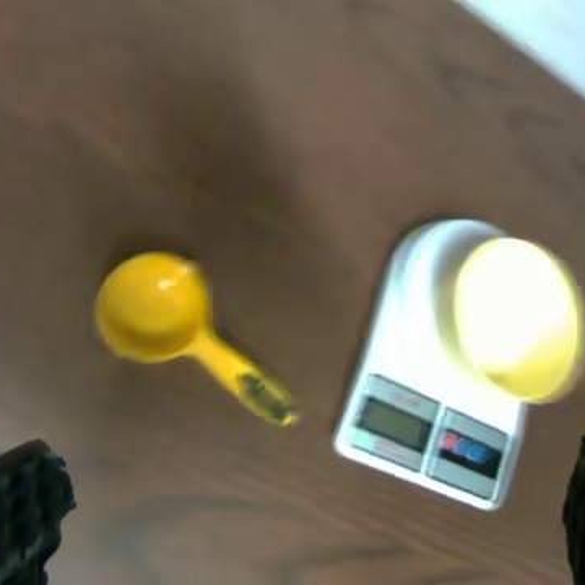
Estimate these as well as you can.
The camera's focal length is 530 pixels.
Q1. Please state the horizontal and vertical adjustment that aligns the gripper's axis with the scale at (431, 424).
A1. Shift 8.4 centimeters to the right and 19.5 centimeters down.

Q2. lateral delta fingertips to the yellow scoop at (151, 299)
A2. Maybe 10.5 centimeters to the left.

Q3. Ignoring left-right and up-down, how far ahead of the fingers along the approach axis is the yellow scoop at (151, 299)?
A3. Roughly 22.2 centimeters.

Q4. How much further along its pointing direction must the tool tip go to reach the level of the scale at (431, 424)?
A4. About 24.6 centimeters along the axis.

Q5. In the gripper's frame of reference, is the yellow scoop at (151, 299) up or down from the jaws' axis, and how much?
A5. You'd move 7.6 centimeters down.

